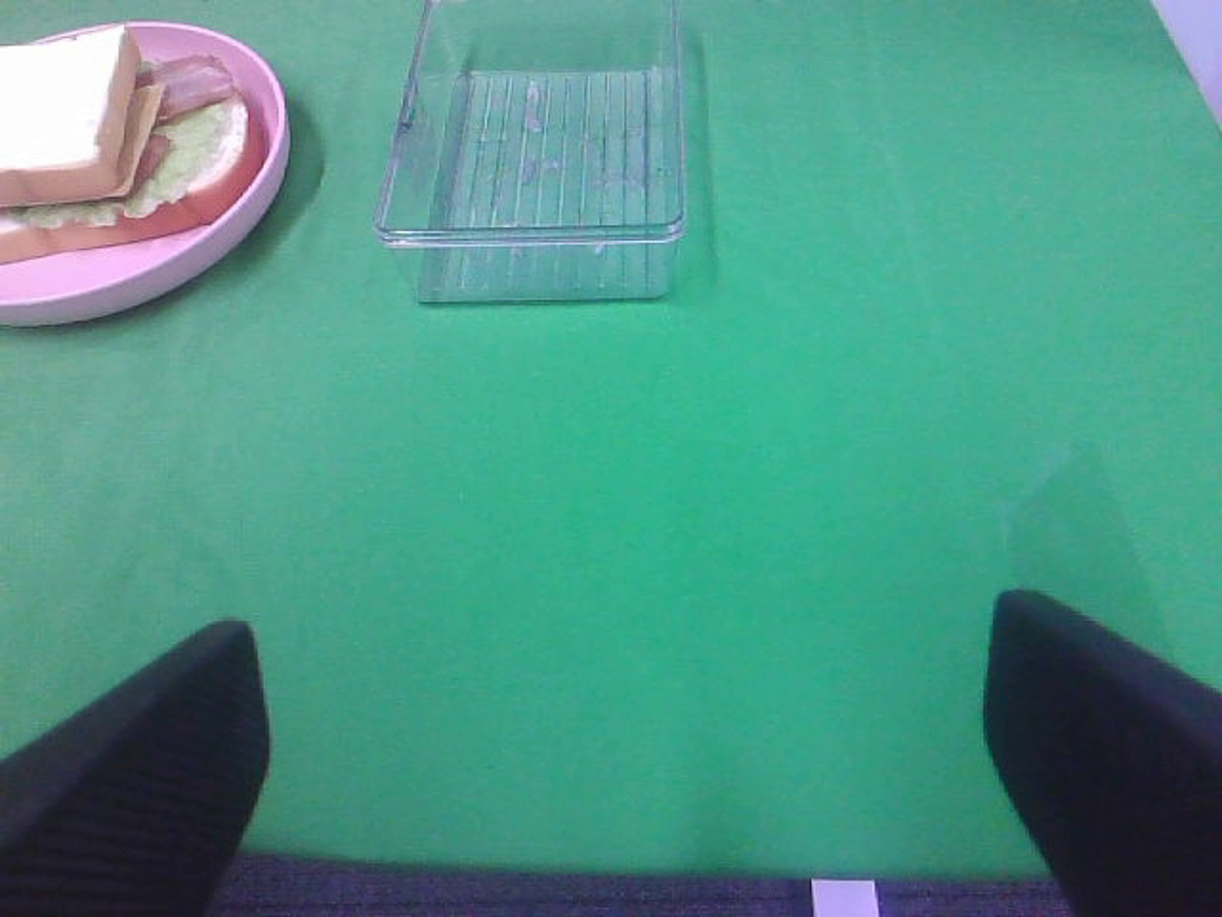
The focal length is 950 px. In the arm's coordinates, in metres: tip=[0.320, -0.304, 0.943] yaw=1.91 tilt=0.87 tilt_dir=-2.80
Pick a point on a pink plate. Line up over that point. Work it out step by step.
Pink plate: at (100, 281)
Going straight down, the gripper lands at: (594, 844)
Offset right in the picture ≈ -0.229 m
Offset up in the picture ≈ 0.246 m
Picture right, in the arm's axes = (cos(yaw), sin(yaw)) = (cos(1.91), sin(1.91)) = (-0.333, 0.943)
Picture up, in the arm's axes = (-sin(yaw), cos(yaw)) = (-0.943, -0.333)
Move = offset right · picture right + offset up · picture up = -0.229 · (-0.333, 0.943) + 0.246 · (-0.943, -0.333) = (-0.156, -0.298) m
New position = tip + move = (0.320, -0.304) + (-0.156, -0.298) = (0.164, -0.602) m
Length of the move = √((-0.156)² + (-0.298)²) = 0.336 m
Lined up before the move (within 0.02 m)? 0.336 ≥ 0.02, so no
